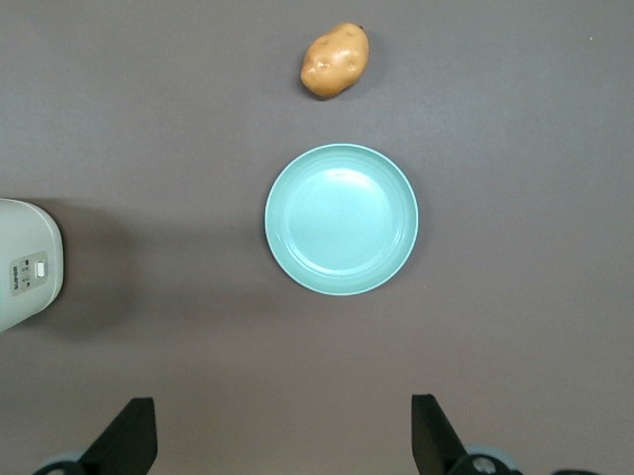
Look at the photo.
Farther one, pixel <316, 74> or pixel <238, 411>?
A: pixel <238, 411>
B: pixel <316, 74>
A
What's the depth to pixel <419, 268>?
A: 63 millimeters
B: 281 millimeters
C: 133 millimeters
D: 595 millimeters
D
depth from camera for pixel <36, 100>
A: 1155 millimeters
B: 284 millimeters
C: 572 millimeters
C
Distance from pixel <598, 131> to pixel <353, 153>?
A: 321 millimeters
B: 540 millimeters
A
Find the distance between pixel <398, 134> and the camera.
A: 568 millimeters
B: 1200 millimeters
A
